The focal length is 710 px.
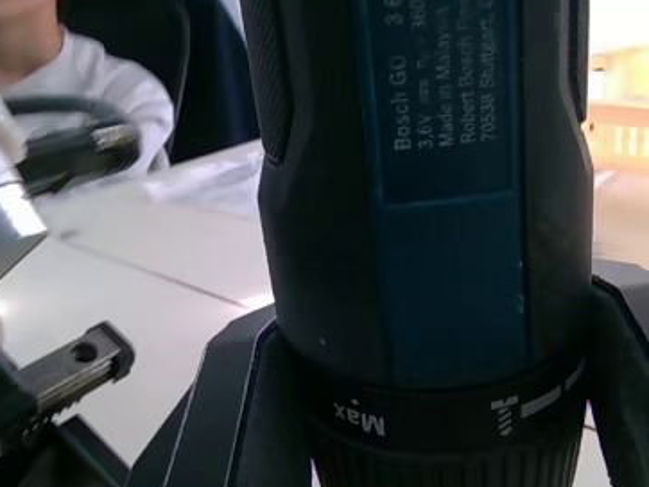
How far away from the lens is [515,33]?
0.062 meters

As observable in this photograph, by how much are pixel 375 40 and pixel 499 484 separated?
2.02 inches

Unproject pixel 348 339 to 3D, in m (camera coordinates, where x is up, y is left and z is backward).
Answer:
(-0.010, -0.003, -0.074)

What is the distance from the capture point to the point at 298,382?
0.275 ft

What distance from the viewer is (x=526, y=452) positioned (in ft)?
0.255

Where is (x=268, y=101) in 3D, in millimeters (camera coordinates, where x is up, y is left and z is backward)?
(14, 6, -71)

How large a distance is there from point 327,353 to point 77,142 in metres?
0.077

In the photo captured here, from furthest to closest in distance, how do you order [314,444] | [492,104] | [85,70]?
[85,70], [314,444], [492,104]

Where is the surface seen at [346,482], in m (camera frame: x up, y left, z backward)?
(-0.030, -0.003, -0.085)

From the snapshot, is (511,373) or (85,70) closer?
(511,373)

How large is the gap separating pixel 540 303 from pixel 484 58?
2.6cm

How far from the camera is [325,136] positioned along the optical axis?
67 millimetres

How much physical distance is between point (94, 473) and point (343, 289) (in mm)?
95

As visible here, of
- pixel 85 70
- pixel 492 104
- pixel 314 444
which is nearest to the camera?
pixel 492 104

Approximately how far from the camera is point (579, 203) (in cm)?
7.1

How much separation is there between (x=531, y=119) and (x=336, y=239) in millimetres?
22

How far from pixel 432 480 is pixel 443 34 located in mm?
49

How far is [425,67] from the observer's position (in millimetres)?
63

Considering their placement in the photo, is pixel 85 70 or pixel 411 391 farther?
pixel 85 70

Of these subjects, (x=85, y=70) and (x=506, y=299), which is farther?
(x=85, y=70)

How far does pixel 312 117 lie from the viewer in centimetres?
6.7

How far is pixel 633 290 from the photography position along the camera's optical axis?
0.249 ft

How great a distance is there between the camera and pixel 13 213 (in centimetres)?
10.1
